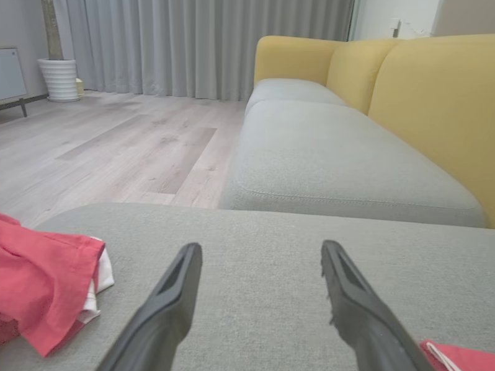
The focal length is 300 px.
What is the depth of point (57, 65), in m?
2.75
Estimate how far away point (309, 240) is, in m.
0.38
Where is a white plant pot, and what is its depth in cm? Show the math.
Position in the image: (59, 70)
Endpoints: (45, 81), (75, 78)
Size in pixels = √((75 - 45)² + (81 - 78)²) = 30 px
Real size ≈ 27.6 cm
Distance from the camera = focal length · real size / size in pixels = 300 · 27.6 / 30 = 276.0 cm
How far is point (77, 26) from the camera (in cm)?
326.0
